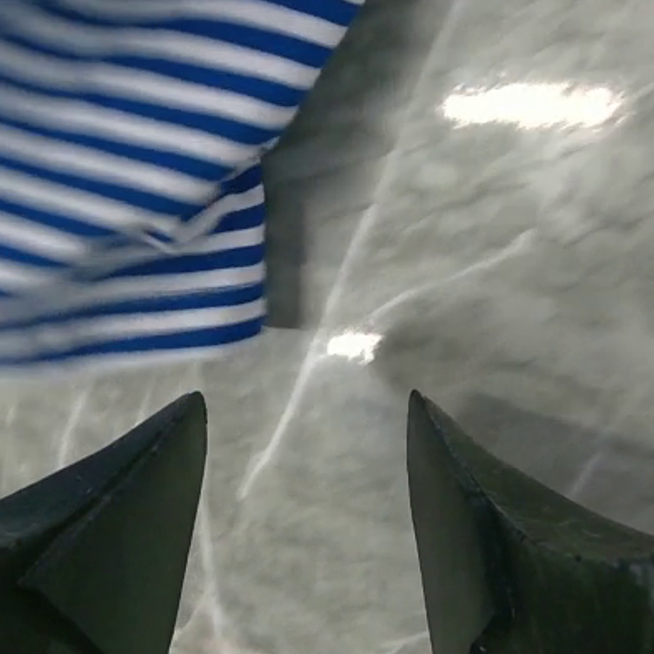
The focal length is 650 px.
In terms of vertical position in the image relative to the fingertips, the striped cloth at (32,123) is further up.
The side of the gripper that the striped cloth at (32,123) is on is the left.
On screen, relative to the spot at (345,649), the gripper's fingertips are higher.
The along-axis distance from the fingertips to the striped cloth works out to 0.05m.
